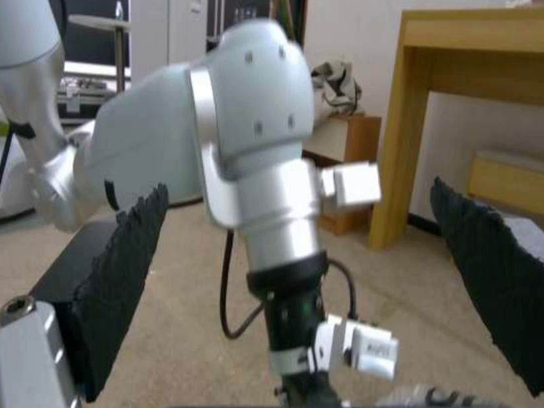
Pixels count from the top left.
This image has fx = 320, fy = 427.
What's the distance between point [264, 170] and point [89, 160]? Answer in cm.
About 24.7 centimetres.
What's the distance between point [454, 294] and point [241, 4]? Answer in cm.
About 262.1 centimetres.
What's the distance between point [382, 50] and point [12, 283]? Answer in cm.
About 179.9 centimetres.
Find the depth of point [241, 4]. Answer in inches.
About 118.5 inches.
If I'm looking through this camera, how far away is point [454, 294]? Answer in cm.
About 123.1 centimetres.
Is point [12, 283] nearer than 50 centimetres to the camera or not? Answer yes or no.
No.
